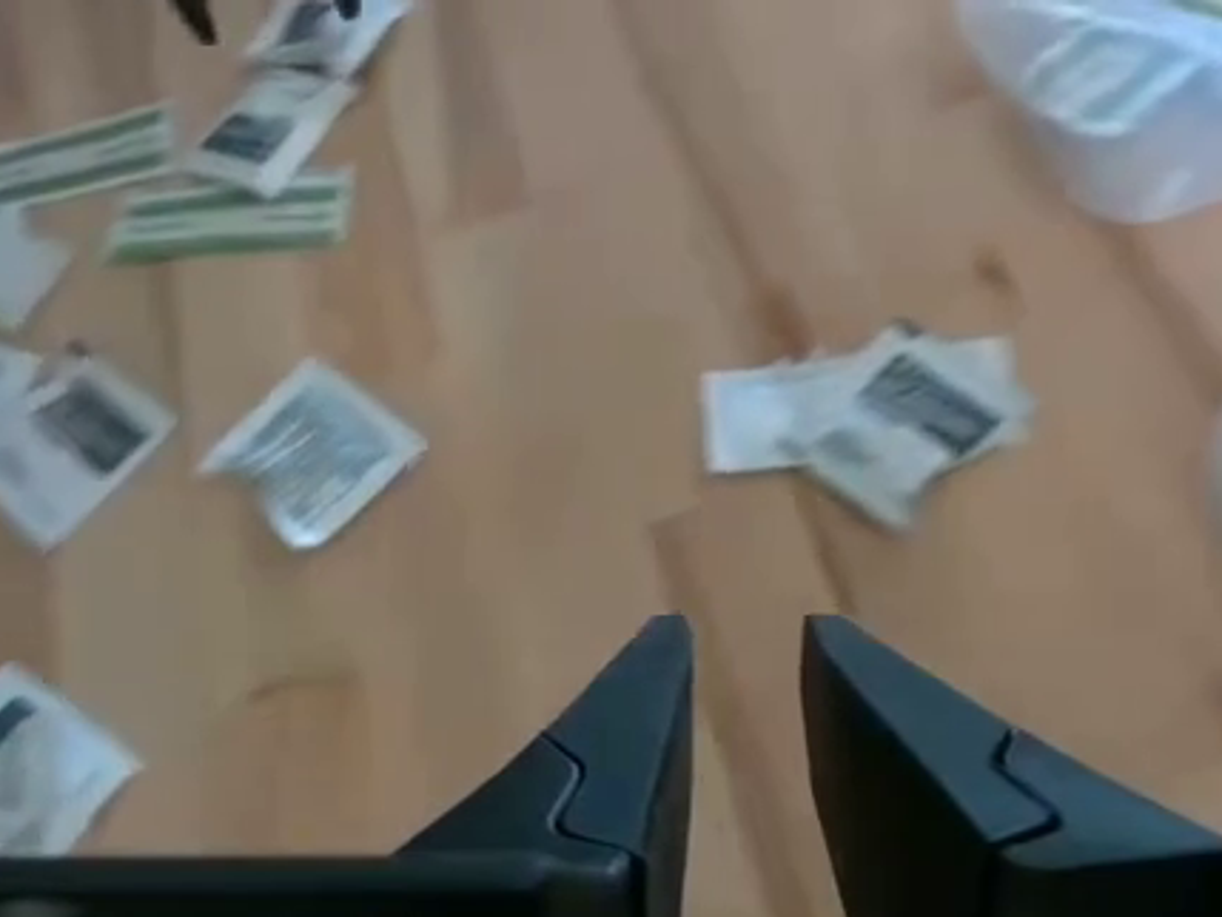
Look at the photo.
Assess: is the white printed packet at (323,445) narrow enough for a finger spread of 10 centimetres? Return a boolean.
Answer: True
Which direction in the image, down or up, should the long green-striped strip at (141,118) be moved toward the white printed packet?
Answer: down
